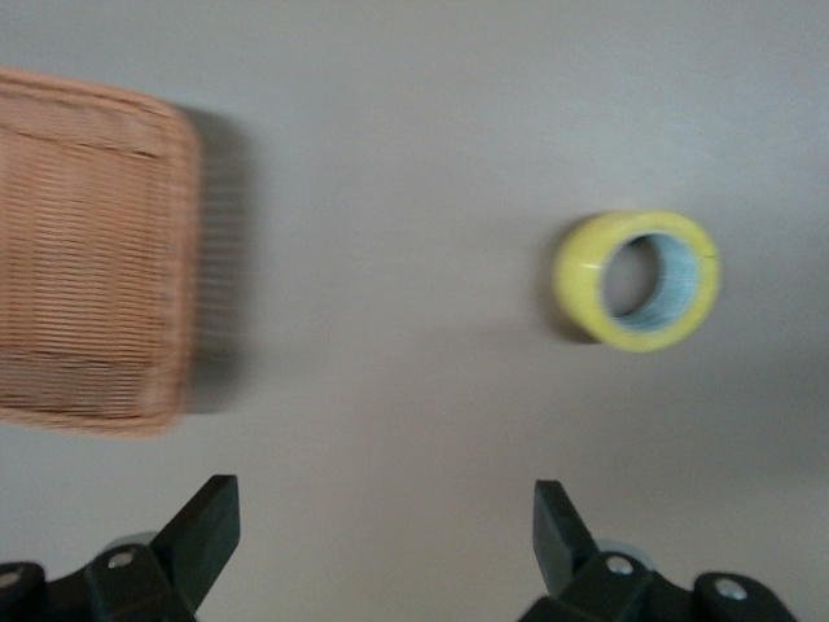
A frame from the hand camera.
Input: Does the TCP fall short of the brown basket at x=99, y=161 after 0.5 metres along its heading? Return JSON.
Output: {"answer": false}
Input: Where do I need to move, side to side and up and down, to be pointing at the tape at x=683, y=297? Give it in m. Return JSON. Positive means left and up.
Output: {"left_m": -0.216, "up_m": 0.057}
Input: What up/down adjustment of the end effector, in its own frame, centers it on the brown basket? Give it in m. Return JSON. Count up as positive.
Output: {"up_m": 0.161}
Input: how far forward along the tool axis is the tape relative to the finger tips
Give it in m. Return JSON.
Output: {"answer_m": 0.231}
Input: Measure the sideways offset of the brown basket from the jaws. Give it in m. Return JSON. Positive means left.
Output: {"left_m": 0.233}
